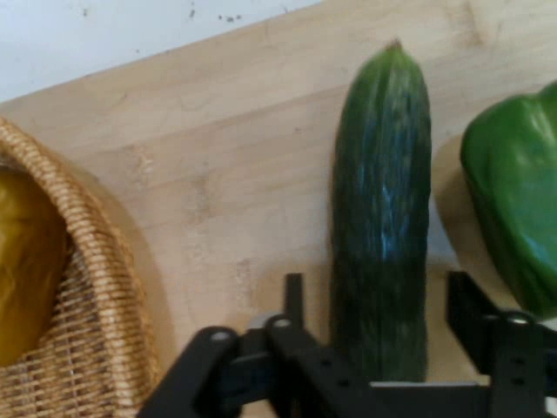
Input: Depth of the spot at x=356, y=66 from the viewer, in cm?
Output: 25.6 cm
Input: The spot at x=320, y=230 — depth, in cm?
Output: 25.1 cm
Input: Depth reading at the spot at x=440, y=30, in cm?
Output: 24.9 cm
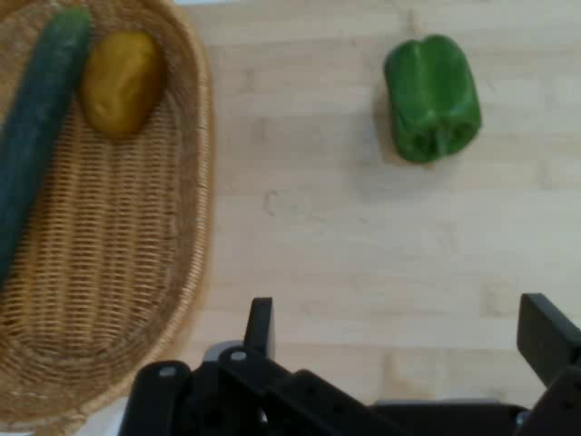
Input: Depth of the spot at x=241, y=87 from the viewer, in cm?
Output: 49.1 cm
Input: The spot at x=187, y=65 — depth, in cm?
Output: 45.3 cm
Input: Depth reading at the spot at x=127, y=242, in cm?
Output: 46.2 cm
